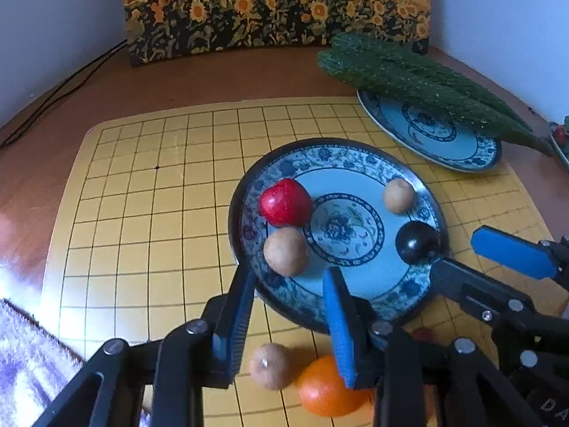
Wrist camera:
Need the farther of the red apple located at [286, 204] and the small brown fruit located at [271, 371] from the camera.
The red apple
For the red apple located at [286, 204], is its width over 5.9 centimeters?
No
